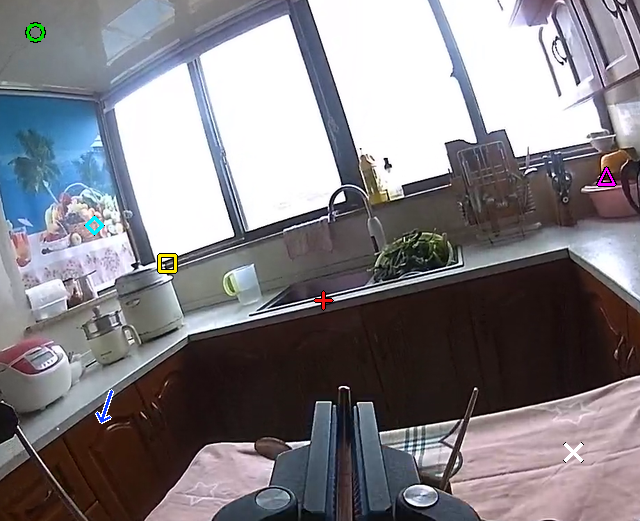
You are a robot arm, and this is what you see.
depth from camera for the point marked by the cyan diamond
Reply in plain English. The distance from the camera to the point marked by the cyan diamond is 2.17 m.
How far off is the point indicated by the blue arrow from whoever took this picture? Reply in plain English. The photo places the point indicated by the blue arrow at a depth of 1.12 m.
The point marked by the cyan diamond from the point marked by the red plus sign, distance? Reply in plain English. The distance of the point marked by the cyan diamond from the point marked by the red plus sign is about 1.49 m.
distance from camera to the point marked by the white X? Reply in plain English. The photo places the point marked by the white X at a depth of 0.41 m.
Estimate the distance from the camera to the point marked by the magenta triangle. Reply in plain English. The point marked by the magenta triangle is at a depth of 1.37 m.
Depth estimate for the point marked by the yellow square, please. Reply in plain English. In this image, the depth of the point marked by the yellow square is roughly 2.41 m.
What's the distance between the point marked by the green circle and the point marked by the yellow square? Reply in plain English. The direct distance between the point marked by the green circle and the point marked by the yellow square works out to 1.51 m.
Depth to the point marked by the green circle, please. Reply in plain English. The estimated depth of the point marked by the green circle from the camera is 1.38 m.
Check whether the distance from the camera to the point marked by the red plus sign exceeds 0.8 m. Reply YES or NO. YES.
